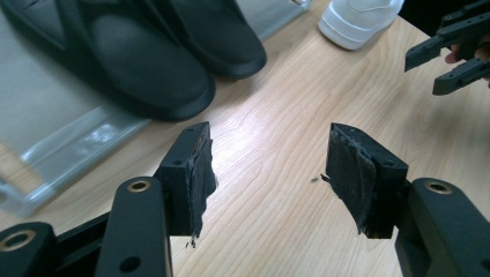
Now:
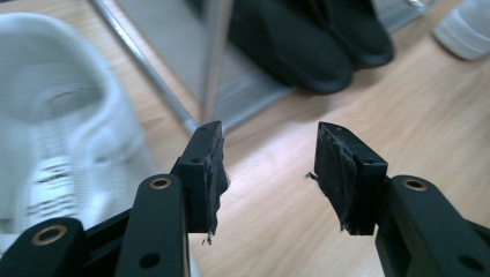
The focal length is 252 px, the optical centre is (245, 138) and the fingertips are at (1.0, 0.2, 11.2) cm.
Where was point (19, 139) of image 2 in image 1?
out of view
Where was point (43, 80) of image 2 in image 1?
out of view
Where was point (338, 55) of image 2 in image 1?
[196, 73]
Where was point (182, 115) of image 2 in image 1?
out of view
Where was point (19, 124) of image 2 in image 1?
out of view
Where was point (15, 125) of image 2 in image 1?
out of view
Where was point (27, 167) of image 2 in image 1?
out of view
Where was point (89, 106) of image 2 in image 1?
out of view
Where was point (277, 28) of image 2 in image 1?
[120, 53]
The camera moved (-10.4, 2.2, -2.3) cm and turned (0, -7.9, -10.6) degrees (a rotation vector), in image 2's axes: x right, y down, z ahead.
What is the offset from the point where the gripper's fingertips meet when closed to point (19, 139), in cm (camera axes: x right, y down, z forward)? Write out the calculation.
Match in image 1: out of view, so can't triangulate
Estimated depth ≈ 18.3 cm
Right of the camera ≈ -16.6 cm
Down from the camera ≈ 0.0 cm
Offset = (right, down, depth) − fingertips = (-16.6, 0.0, 18.3) − (1.0, 0.2, 11.2) = (-17.6, -0.2, 7.1) cm
Between the fingers? no
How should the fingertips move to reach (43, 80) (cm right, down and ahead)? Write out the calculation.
Match in image 1: out of view, so can't triangulate
Estimated depth ≈ 19.1 cm
Right of the camera ≈ -15.5 cm
Down from the camera ≈ -4.5 cm
Offset = (right, down, depth) − fingertips = (-15.5, -4.5, 19.1) − (1.0, 0.2, 11.2) = (-16.5, -4.7, 7.9) cm
Between the fingers? no
